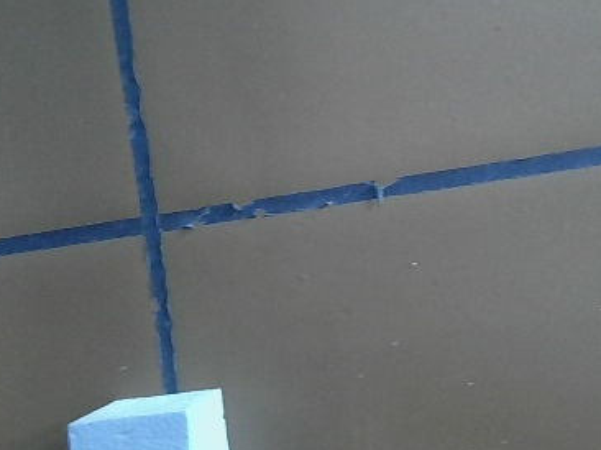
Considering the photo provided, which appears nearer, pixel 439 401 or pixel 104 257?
pixel 439 401

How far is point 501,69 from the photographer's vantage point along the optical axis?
1.309 ft

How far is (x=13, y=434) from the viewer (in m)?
0.431

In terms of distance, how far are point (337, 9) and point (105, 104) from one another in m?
0.138

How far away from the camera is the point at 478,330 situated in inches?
15.68

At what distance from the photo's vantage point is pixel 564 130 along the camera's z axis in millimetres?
394

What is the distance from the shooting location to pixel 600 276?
39.0 centimetres

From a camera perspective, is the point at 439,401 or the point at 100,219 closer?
the point at 439,401

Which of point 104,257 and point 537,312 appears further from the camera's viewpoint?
point 104,257

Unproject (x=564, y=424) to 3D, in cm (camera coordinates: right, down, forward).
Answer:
(13.8, 10.4, 39.1)

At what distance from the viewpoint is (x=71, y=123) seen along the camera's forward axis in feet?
1.410

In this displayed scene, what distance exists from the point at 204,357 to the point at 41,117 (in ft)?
0.532

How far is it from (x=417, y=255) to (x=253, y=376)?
0.364 ft

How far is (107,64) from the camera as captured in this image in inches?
16.82

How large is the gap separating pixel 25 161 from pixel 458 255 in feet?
0.807

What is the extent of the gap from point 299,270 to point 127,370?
0.364 feet

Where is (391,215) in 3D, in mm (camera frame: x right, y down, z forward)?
(49, -5, 406)

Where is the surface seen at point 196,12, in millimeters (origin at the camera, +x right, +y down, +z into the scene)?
(-57, -117, 421)

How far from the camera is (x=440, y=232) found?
402 mm

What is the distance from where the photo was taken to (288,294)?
41.2 centimetres

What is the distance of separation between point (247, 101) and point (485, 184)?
0.447ft
